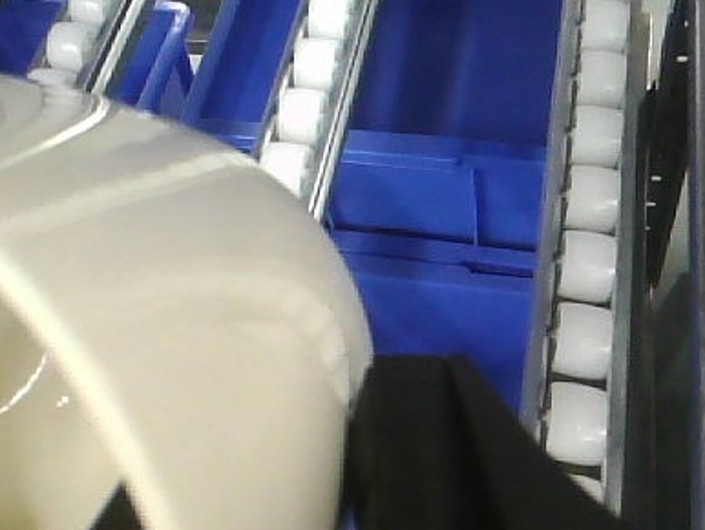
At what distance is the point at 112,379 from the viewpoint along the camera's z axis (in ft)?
0.225

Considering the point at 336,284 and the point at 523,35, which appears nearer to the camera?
the point at 336,284

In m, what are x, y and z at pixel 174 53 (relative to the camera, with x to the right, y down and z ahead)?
(-0.206, -0.244, 1.026)

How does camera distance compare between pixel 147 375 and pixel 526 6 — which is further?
pixel 526 6

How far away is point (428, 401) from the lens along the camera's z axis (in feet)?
0.352

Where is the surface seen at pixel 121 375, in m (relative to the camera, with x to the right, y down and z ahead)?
(-0.018, 0.008, 0.070)

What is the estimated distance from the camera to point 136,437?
0.069 metres

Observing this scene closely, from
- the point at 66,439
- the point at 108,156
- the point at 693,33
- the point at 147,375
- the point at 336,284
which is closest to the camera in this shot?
the point at 147,375

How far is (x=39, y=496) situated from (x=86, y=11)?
0.424 metres

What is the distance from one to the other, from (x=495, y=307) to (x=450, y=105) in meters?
0.211

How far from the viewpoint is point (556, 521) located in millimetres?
82

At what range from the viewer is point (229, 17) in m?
0.786

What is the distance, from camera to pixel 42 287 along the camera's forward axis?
0.219 feet

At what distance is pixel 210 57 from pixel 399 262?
247 millimetres

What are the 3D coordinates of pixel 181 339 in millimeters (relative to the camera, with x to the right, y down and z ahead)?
(-15, 6, 79)

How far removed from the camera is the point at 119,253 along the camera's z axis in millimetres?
78

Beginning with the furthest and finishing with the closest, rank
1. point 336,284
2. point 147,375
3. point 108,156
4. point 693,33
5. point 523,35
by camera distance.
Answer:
point 523,35
point 693,33
point 336,284
point 108,156
point 147,375

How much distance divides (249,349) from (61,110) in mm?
38

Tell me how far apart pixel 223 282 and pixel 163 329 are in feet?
0.045

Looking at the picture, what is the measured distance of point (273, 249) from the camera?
0.341 ft

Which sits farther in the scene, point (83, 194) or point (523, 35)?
point (523, 35)

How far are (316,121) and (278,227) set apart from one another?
35.5cm

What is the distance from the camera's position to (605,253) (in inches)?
15.84
